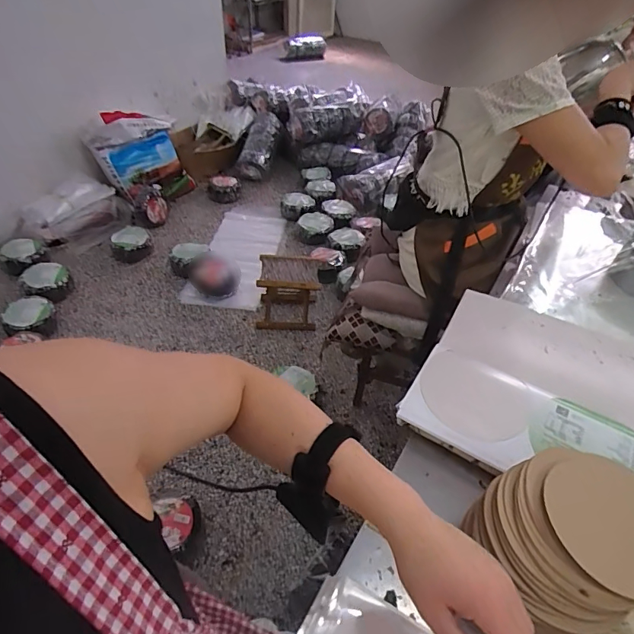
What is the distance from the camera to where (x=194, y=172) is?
2.600 m

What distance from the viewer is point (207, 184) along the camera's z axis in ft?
8.576

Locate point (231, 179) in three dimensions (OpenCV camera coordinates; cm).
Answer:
(-48.7, -78.8, 246.1)

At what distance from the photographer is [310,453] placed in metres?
0.398

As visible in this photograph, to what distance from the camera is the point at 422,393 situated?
0.651 metres

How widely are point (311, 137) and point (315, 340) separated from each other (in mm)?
1390

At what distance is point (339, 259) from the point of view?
6.434 ft

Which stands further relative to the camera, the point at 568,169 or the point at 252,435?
the point at 568,169

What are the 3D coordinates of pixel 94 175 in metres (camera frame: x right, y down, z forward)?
(-1.155, -0.736, 2.228)

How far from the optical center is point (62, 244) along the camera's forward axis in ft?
6.660

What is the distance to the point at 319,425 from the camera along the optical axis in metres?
0.404

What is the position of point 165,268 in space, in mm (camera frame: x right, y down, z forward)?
(-709, -228, 2008)

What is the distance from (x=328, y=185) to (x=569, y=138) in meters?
1.757

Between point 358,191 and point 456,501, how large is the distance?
1.993 metres

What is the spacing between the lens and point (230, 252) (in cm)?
214.2

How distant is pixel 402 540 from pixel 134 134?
228.2cm

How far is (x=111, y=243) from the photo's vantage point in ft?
6.567

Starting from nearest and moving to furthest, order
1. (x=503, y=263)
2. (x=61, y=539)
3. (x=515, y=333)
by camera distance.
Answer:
(x=61, y=539) < (x=515, y=333) < (x=503, y=263)

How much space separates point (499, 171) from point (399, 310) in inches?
15.32

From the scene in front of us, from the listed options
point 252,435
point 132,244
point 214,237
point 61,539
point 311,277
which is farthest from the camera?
point 214,237

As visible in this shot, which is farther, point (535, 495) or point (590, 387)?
point (590, 387)

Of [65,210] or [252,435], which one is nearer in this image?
[252,435]

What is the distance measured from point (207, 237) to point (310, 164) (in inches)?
34.10
